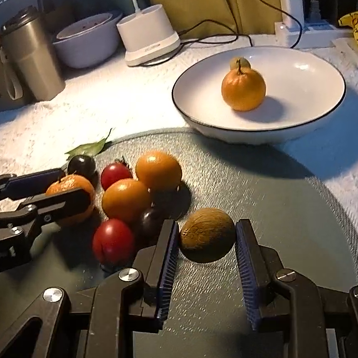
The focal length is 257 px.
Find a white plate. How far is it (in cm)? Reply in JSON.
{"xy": [309, 74], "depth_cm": 26.3}
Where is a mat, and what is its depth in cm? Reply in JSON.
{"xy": [251, 179], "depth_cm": 19.4}
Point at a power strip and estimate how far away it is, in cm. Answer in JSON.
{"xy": [309, 29], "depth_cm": 33.7}
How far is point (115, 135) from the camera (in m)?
0.273
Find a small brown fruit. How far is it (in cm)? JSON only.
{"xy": [207, 235], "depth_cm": 10.9}
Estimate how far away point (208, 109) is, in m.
0.262
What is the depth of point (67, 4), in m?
0.446
